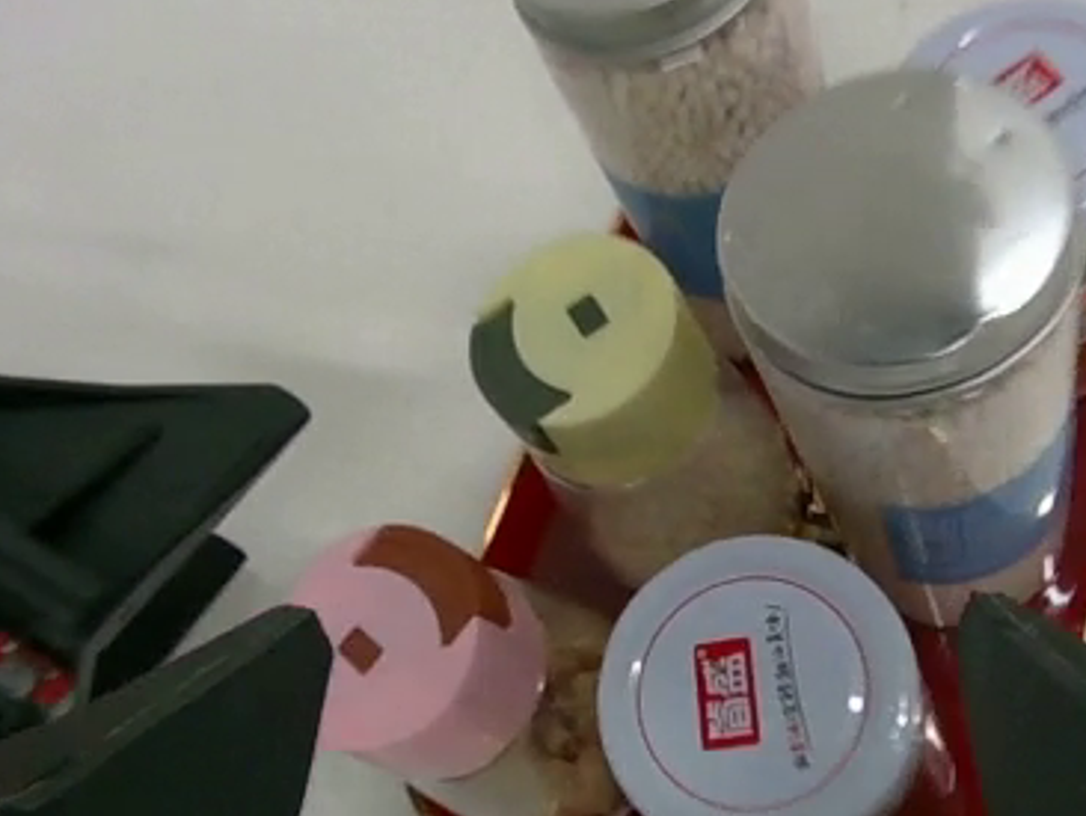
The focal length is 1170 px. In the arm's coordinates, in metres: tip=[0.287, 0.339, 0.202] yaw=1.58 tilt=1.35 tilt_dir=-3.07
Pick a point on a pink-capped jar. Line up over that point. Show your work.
Pink-capped jar: pixel (467, 672)
Where the gripper would land: (772, 754)
Error right in the image ≈ -0.057 m
Error up in the image ≈ 0.019 m
Image right, in the arm's axes = (cos(yaw), sin(yaw)) = (cos(1.58), sin(1.58)) = (-0.009, 1.000)
Image up, in the arm's axes = (-sin(yaw), cos(yaw)) = (-1.000, -0.009)
Move = error right · image right + error up · image up = -0.057 · (-0.009, 1.000) + 0.019 · (-1.000, -0.009) = (-0.018, -0.057) m
Target = tip + move = (0.287, 0.339) + (-0.018, -0.057) = (0.269, 0.282) m
Length of the move = √((-0.018)² + (-0.057)²) = 0.060 m
Lined up already (within 0.02 m)? 0.060 ≥ 0.02, so no
